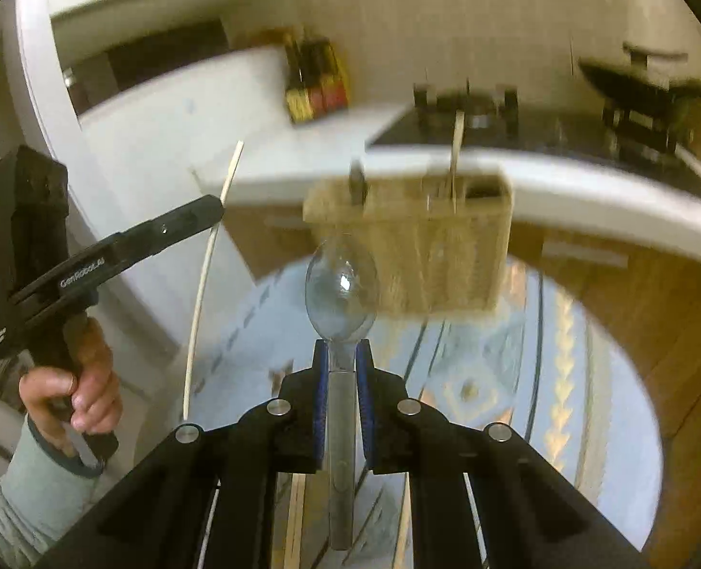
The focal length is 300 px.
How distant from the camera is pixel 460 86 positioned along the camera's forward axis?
0.667 metres

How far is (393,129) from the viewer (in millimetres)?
487

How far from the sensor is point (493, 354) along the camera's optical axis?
0.264 metres

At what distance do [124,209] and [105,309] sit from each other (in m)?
0.454

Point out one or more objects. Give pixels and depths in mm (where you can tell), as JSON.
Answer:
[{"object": "slick spoon", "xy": [342, 294], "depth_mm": 138}, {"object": "basket", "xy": [440, 256], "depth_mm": 245}, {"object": "round table", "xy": [608, 428]}]

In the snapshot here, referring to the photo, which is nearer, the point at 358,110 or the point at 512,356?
the point at 512,356

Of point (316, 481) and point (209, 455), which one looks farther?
point (316, 481)

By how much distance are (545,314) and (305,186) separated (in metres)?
0.369

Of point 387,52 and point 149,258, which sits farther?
point 387,52

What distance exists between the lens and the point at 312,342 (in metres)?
0.335

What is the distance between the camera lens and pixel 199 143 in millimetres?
505

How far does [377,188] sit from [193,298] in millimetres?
482

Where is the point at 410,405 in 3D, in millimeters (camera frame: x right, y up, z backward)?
(18, -35, -80)

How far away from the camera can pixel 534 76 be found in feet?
1.773

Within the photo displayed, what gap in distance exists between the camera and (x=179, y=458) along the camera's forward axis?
54 millimetres

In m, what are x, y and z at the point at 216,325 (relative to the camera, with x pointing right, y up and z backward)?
(-0.193, -0.060, -0.395)

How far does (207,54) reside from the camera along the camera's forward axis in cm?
72.2
